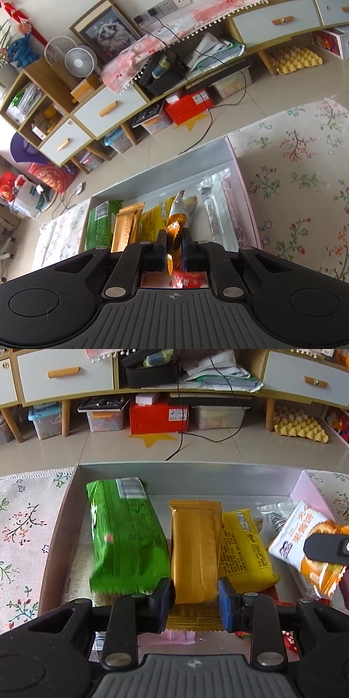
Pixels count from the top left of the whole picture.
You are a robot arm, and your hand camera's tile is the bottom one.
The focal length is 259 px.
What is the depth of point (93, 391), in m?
0.801
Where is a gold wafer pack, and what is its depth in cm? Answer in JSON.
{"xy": [194, 551], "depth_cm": 14.4}
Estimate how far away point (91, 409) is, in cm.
85.6
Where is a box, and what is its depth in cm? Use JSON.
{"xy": [189, 475], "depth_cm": 26.8}
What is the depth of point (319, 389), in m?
0.898
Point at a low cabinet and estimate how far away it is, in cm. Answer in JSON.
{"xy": [64, 371], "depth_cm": 70.4}
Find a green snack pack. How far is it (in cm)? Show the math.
Position in the image: (124, 538)
Edge pixels: (92, 543), (164, 533)
Span in pixels = √((164 - 92)² + (543 - 533)²) = 73 px
Actual span ≈ 4.8 cm
Depth = focal length · actual span / span in pixels = 259 · 4.8 / 73 = 17.0 cm
